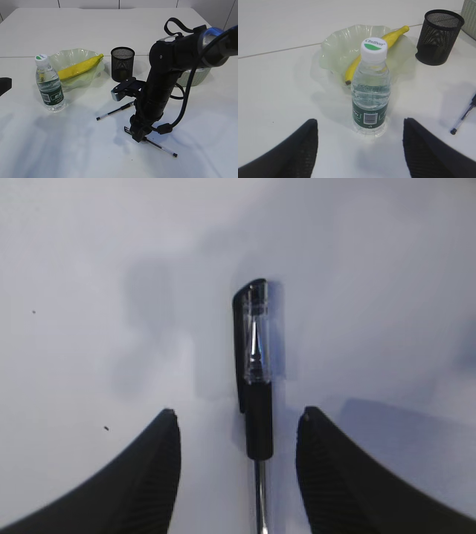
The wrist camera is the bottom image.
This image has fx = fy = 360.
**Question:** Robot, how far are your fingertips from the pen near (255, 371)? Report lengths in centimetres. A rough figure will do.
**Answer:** Estimated at 2 cm.

